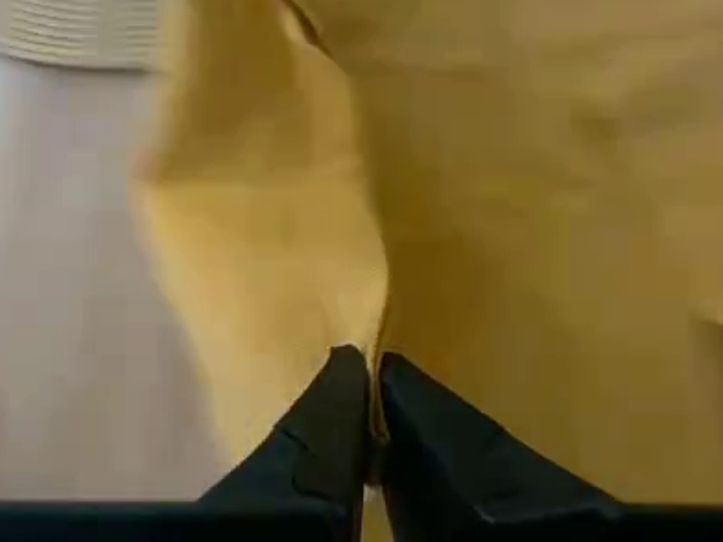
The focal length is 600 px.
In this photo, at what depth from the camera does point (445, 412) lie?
0.081 metres

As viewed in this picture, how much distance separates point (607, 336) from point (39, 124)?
0.786ft

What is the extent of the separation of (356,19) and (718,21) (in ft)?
0.441

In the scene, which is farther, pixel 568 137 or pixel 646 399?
pixel 568 137

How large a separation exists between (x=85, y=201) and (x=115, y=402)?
0.083 metres

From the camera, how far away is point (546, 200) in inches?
8.84

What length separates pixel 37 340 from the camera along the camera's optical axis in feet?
0.708

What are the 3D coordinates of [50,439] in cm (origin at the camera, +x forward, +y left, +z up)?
(20.4, 11.2, -6.1)

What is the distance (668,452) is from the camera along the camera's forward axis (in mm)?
197

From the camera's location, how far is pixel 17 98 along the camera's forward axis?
0.250 m

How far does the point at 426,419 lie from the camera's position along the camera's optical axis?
0.258 ft

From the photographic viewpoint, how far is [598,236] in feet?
0.721

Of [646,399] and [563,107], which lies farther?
[563,107]

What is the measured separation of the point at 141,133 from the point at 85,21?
6.9 cm

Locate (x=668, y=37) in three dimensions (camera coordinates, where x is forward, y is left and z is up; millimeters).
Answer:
(234, -114, 87)

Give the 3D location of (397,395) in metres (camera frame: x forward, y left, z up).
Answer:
(0.087, -0.005, -0.018)

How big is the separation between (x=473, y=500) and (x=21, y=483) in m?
0.199

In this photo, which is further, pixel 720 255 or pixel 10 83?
pixel 10 83

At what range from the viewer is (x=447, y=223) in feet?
0.731

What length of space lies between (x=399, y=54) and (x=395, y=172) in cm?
4.9

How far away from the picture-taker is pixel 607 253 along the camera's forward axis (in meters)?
0.218
